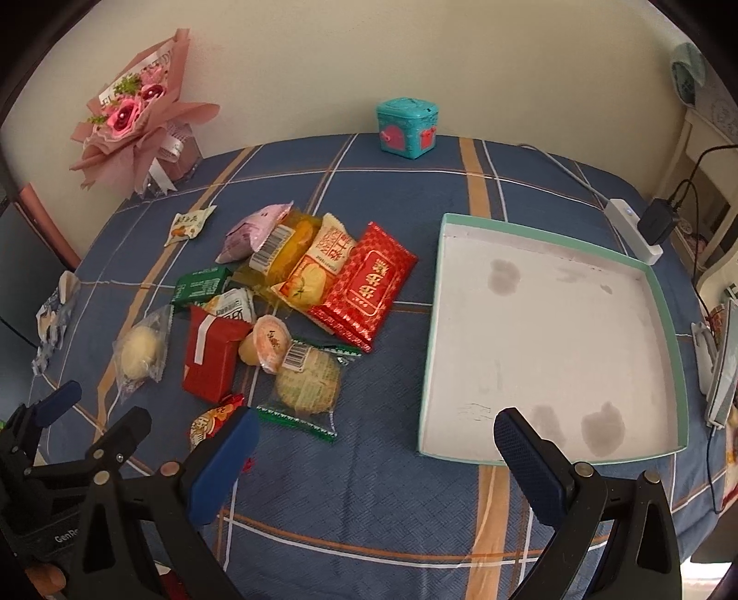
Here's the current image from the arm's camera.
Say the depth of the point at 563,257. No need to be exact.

27 cm

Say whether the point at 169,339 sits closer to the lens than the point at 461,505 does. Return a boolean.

False

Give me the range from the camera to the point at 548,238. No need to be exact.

26 cm

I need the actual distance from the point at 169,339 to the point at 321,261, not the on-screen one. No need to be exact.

20 cm

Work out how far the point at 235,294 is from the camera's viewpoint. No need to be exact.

25 cm

